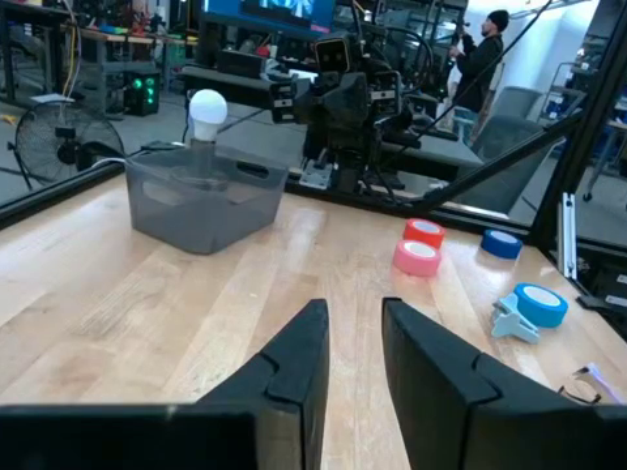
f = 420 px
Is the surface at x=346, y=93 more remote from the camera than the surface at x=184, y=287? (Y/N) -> Y
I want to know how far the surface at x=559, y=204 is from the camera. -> The distance between the camera and the surface at x=559, y=204 comes out to 71.3 cm.
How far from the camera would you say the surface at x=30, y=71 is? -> The depth of the surface at x=30, y=71 is 402.7 cm.
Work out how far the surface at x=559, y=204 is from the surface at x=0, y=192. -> Taking depth into account, the surface at x=559, y=204 and the surface at x=0, y=192 are 282.2 cm apart.
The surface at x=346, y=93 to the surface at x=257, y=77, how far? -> The 3D distance between the surface at x=346, y=93 and the surface at x=257, y=77 comes to 59.5 cm.
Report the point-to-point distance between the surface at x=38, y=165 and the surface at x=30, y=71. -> The actual distance between the surface at x=38, y=165 and the surface at x=30, y=71 is close to 233.2 cm.
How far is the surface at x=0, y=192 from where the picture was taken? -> The z-distance from the camera to the surface at x=0, y=192 is 243.2 cm.
